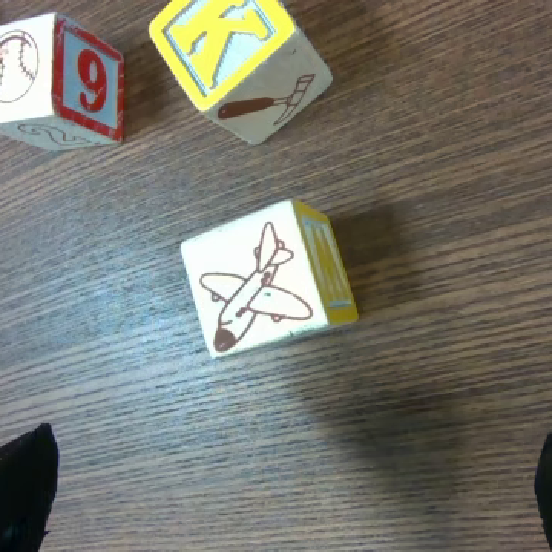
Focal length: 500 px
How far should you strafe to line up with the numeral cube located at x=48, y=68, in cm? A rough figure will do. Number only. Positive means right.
-7
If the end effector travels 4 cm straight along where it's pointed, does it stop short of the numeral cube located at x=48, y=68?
Yes
